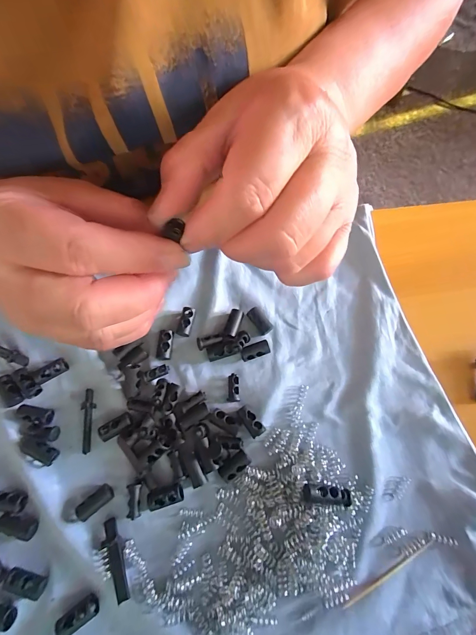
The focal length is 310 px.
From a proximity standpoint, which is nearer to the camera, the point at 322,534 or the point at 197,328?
the point at 322,534

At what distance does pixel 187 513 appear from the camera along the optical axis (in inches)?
6.50

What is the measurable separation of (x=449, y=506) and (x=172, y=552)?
15.0cm

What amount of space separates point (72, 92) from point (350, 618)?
0.29 metres

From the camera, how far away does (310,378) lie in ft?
0.63

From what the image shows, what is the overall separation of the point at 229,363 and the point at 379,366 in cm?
9.3

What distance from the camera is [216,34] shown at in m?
0.15

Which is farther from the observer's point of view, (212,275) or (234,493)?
(212,275)

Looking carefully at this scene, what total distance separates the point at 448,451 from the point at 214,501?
137 mm

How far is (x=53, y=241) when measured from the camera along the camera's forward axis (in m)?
0.11

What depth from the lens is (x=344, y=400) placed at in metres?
0.19

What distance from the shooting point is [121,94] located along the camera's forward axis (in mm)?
148

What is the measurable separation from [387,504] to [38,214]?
0.22 metres

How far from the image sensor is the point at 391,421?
0.18m

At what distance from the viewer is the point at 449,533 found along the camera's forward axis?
0.16m

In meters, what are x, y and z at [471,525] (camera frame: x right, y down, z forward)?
(0.123, 0.109, 0.163)

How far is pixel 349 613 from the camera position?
0.15m

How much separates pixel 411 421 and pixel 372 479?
0.135 ft

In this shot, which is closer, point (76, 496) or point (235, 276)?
point (76, 496)

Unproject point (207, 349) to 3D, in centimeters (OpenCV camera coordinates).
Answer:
(-1.9, 2.1, 19.6)

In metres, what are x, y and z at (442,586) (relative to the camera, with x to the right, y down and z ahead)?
(0.105, 0.139, 0.159)
